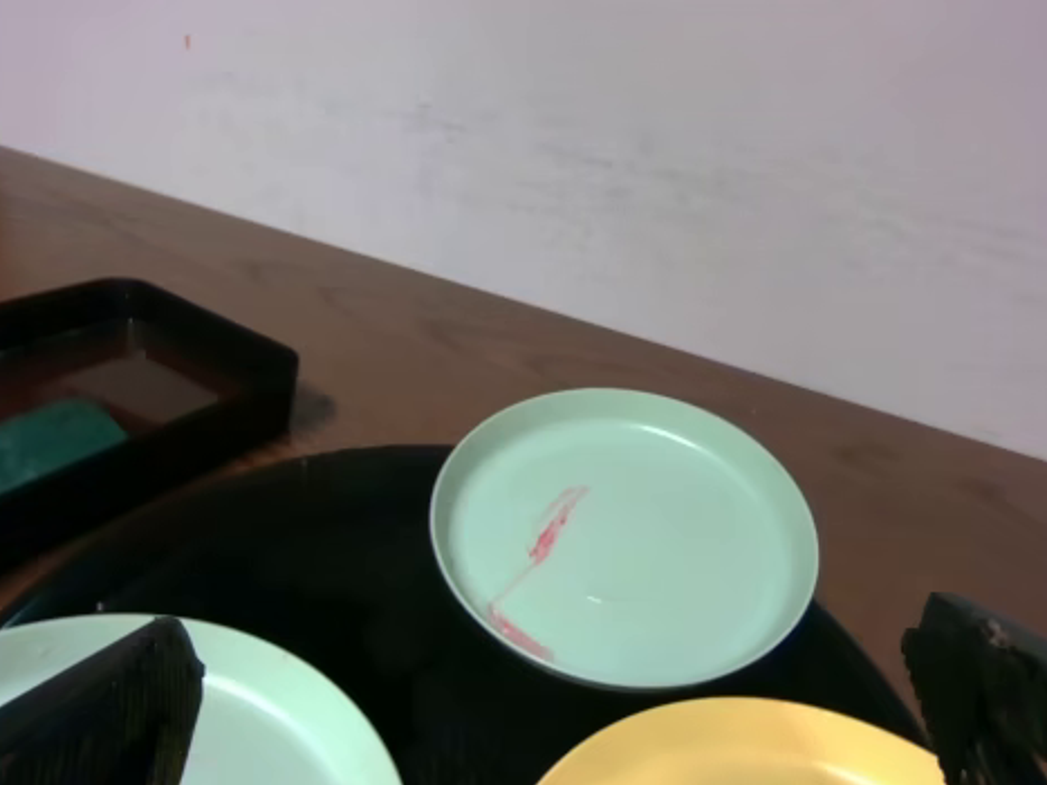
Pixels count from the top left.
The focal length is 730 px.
The back plate at 624,534: how wide? Measure in centimeters. Just the number.
18.5

The back plate at 624,534 to the tray at 362,586, how far? Measure in centimeters. Just the number.
12.9

Which is closest to the camera between the yellow plate at 743,761 and the tray?
yellow plate

